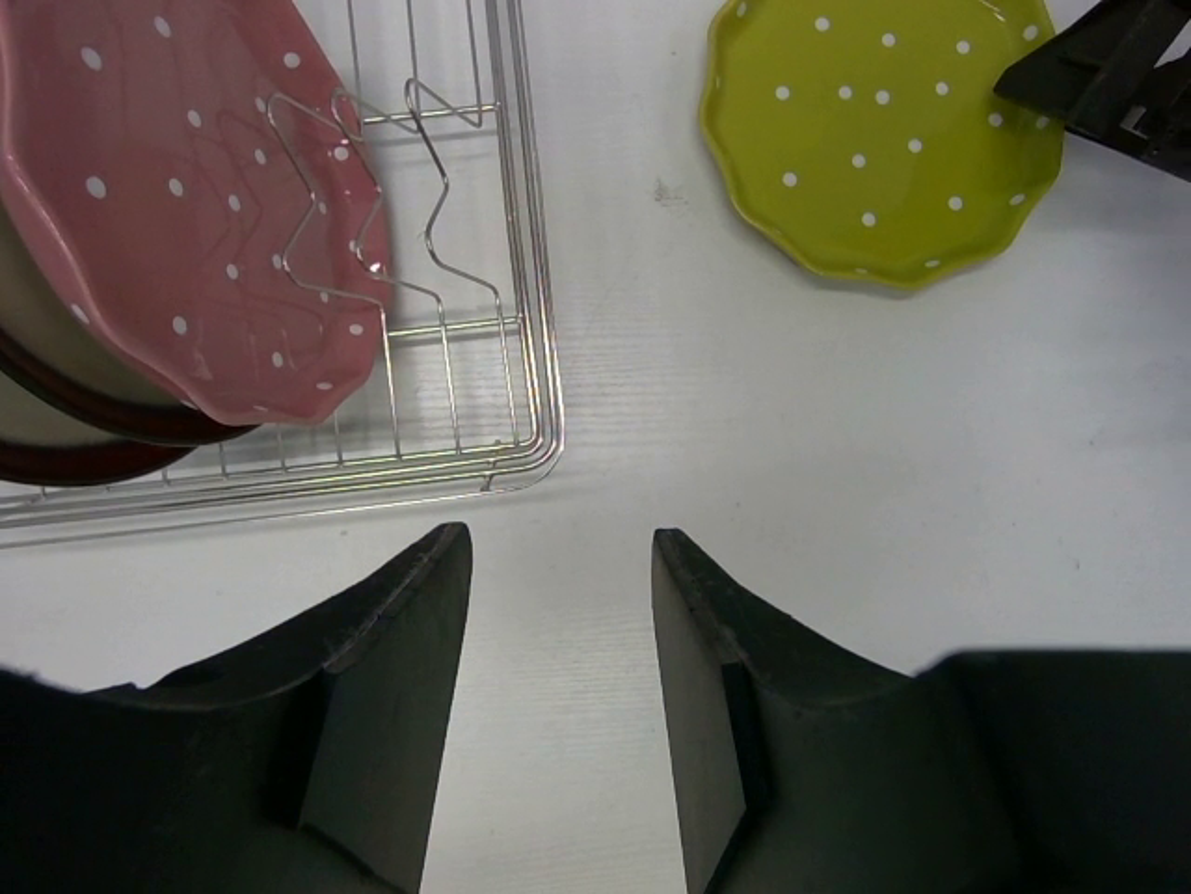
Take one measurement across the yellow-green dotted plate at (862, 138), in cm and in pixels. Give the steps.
Real size ≈ 18.6 cm
Edge pixels: (709, 143), (1061, 143)
Apparent size = 1061 - 709 = 352 px
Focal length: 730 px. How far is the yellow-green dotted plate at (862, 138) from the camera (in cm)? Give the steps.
Depth = focal length * real size / apparent size = 730 * 18.6 / 352 = 38.6 cm
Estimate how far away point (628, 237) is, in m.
0.392
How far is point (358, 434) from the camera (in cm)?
38.7
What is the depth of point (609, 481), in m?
0.393
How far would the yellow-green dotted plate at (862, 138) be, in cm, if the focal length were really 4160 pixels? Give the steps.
Depth = focal length * real size / apparent size = 4160 * 18.6 / 352 = 219.8 cm
